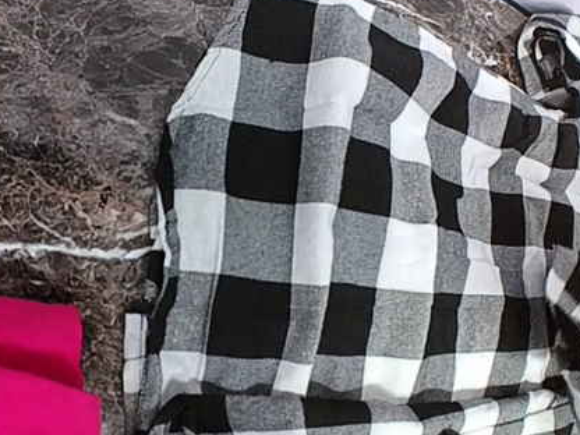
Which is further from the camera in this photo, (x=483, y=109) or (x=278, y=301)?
(x=483, y=109)

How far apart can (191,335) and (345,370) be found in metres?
0.088

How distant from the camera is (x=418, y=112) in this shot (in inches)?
11.50

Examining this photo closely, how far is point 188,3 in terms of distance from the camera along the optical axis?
0.255 m

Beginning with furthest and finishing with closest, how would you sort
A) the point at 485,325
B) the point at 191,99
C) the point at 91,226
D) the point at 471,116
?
the point at 471,116, the point at 485,325, the point at 191,99, the point at 91,226

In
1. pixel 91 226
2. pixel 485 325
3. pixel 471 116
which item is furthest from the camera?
pixel 471 116

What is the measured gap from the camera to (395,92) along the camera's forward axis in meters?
0.269

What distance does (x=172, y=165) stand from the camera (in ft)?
0.750

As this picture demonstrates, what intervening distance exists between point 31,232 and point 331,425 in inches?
6.94

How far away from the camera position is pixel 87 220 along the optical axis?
0.213 meters

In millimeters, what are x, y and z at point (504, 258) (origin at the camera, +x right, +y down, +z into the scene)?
(160, 30, 332)

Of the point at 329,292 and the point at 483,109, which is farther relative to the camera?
the point at 483,109

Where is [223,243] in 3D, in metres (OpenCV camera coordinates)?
(-0.032, 0.013, 0.231)

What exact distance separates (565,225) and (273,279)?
0.929ft

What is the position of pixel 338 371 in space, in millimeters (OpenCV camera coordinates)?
(27, 83, 249)

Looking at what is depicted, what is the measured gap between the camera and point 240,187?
0.243m

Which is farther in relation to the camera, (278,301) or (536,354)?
(536,354)

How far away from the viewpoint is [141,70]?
0.775 ft

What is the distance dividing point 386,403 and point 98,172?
7.96 inches

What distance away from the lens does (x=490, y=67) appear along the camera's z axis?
372 mm

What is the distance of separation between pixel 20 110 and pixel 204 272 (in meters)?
0.122

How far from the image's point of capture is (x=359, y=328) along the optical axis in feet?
0.849

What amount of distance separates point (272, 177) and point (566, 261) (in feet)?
0.769
